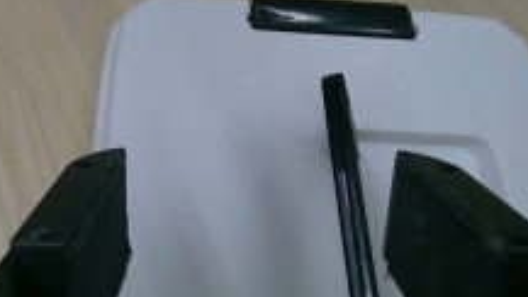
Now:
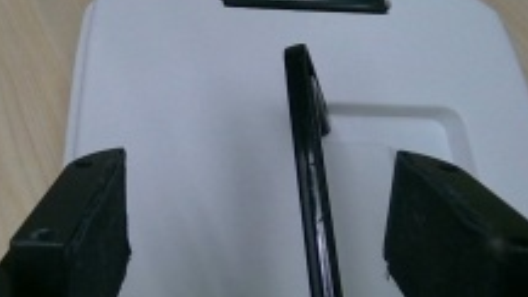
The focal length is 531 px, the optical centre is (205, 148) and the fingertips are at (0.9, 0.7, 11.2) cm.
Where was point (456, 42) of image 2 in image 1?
[484, 69]
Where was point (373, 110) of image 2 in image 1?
[402, 138]
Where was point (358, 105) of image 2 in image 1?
[388, 133]
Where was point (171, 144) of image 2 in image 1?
[195, 165]
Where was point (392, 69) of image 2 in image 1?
[422, 96]
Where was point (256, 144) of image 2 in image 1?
[282, 169]
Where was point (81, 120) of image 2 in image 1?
[108, 140]
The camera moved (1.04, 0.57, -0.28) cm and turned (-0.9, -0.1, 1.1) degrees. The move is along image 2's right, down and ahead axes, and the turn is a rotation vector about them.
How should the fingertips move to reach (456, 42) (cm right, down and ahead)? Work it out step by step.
Match in image 1: (484, 69)
Lens distortion: small
Without the rotation = (484, 69) rotated by (0.9, 0.1, -1.1) degrees = (484, 55)
Shift in x = 484 - 456 = 28 px
Pixels from centre = 484 - 205 = 279 px
Depth = (focal length * move right - pixels from centre * move ahead) / shift = (531 * 1.04 - 279 * (-0.28)) / 28 = (552.24 - (-78.12)) / 28 = 630.36 / 28 = 22.5 cm
Right of the camera = (x - centre x) * depth / focal length = (456 - 205) * 22.5 / 531 = 10.6 cm
Down from the camera = (y - centre y) * depth / focal length = (42 - 148) * 22.5 / 531 = -4.5 cm
Offset = (right, down, depth) - fingertips = (10.6, -4.5, 22.5) - (0.9, 0.7, 11.2) = (9.7, -5.2, 11.3) cm
Would closing now pinch that exact spot? no
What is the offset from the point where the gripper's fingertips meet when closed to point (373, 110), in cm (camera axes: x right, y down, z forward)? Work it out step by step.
Match in image 1: (402, 138)
Lens distortion: small
Without the rotation = (402, 138) rotated by (0.9, 0.1, -1.1) degrees = (403, 126)
Shift in x = 403 - 373 = 30 px
Pixels from centre = 403 - 205 = 198 px
Depth = (focal length * move right - pixels from centre * move ahead) / shift = (531 * 1.04 - 198 * (-0.28)) / 30 = (552.24 - (-55.44)) / 30 = 607.68 / 30 = 20.3 cm
Right of the camera = (x - centre x) * depth / focal length = (373 - 205) * 20.3 / 531 = 6.4 cm
Down from the camera = (y - centre y) * depth / focal length = (110 - 148) * 20.3 / 531 = -1.5 cm
Offset = (right, down, depth) - fingertips = (6.4, -1.5, 20.3) - (0.9, 0.7, 11.2) = (5.5, -2.2, 9.1) cm
Would closing now pinch that exact spot? no
